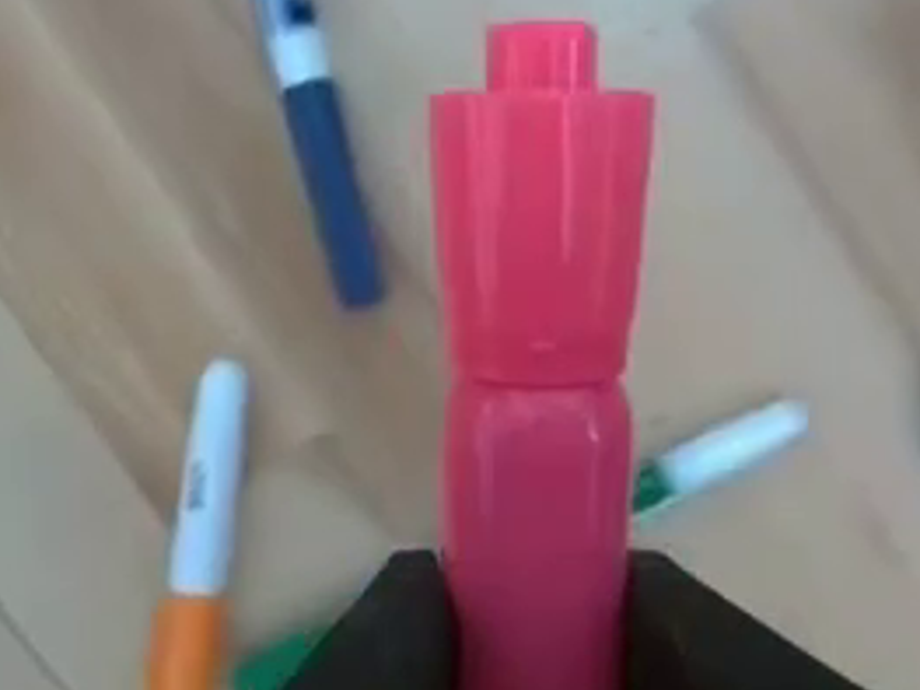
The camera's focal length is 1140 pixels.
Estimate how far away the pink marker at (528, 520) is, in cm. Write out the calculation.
Physical size ≈ 1.6 cm
Edge pixels: (442, 520), (631, 520)
Size in pixels = 631 - 442 = 189 px
Distance = focal length × physical size / size in pixels = 1140 × 1.6 / 189 = 9.7 cm
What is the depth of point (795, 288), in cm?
23.9
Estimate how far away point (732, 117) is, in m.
0.234
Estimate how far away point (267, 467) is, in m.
0.252
